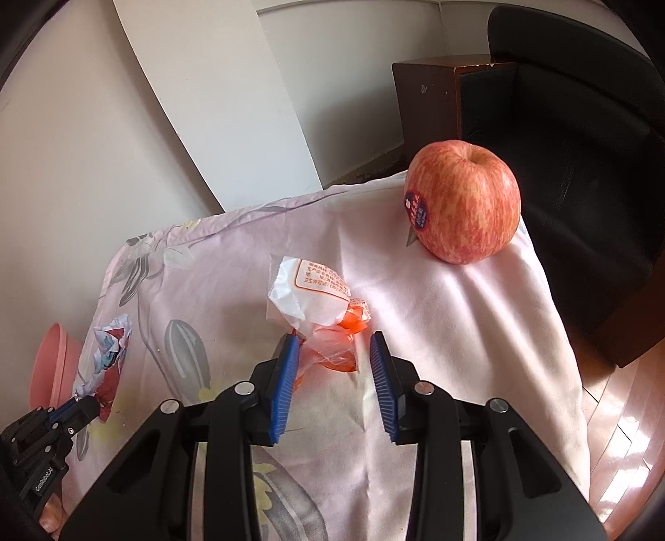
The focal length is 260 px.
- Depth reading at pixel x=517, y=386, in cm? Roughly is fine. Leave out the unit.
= 10
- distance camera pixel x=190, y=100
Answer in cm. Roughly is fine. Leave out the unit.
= 38
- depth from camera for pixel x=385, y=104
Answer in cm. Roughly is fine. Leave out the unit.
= 91
